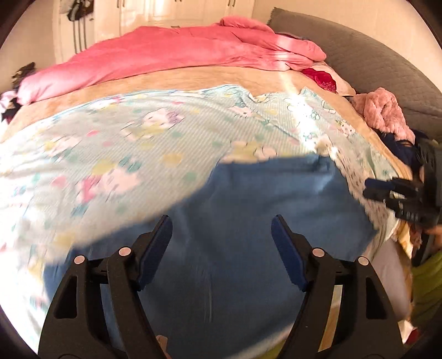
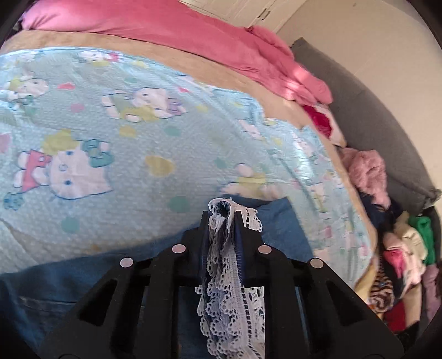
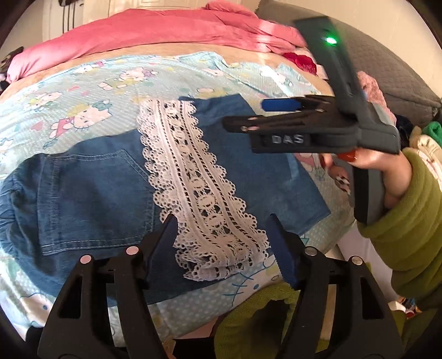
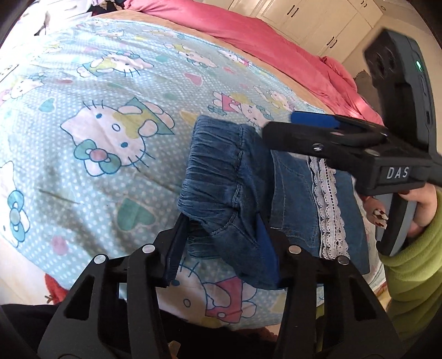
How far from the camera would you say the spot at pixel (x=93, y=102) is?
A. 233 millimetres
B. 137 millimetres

B

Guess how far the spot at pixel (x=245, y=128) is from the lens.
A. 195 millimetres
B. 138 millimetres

B

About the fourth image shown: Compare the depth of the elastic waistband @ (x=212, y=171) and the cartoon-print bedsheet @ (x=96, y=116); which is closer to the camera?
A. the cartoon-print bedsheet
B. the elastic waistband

B

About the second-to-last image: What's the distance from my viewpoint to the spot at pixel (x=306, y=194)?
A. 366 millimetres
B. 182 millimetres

B

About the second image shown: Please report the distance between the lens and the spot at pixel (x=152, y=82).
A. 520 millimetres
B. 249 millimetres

B

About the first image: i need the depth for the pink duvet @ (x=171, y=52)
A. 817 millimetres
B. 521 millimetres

B

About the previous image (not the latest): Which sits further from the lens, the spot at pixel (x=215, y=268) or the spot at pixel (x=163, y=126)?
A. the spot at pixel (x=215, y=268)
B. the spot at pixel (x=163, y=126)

B

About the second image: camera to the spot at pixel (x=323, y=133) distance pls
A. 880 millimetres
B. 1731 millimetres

A

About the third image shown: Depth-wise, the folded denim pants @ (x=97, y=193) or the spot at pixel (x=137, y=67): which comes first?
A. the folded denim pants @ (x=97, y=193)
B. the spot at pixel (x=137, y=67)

A

